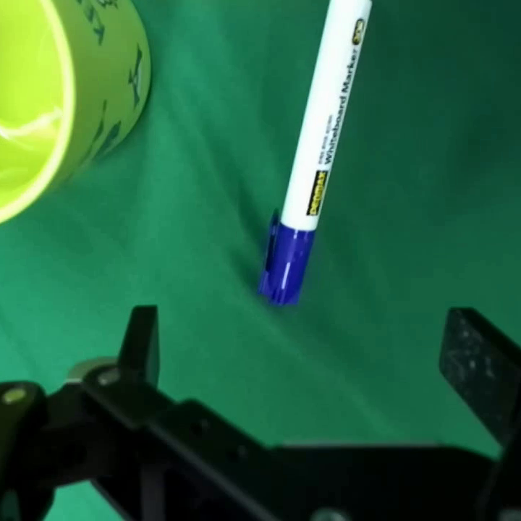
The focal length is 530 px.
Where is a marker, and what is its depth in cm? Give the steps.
Position in the image: (321, 137)
Opposite edges: (297, 146), (334, 155)
Size in the image = sqrt((334 - 297)^2 + (155 - 146)^2) = 38 px
True size: about 1.5 cm
Depth = focal length * true size / size in the image = 530 * 1.5 / 38 = 20.9 cm
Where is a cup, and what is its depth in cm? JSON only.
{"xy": [108, 95], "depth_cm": 16.1}
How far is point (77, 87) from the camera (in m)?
0.136
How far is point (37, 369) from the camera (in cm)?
28.5
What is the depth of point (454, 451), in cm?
9.5
